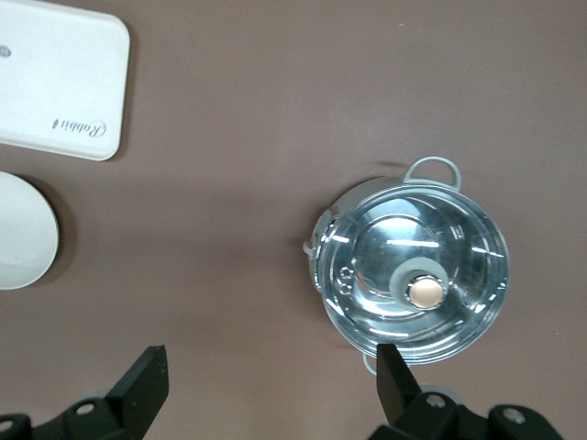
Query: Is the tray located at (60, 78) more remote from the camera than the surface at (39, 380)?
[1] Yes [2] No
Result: 2
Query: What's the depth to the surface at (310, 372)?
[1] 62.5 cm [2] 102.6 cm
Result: 1
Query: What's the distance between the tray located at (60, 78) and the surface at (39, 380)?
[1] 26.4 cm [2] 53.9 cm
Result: 2
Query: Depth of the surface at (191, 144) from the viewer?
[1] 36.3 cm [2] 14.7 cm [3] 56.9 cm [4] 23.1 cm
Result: 3
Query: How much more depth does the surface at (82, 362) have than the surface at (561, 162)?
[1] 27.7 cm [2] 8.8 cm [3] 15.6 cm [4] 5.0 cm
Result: 2
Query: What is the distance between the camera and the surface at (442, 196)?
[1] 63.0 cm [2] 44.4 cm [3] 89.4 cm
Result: 2
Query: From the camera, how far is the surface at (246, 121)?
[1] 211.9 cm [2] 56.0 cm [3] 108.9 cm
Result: 2
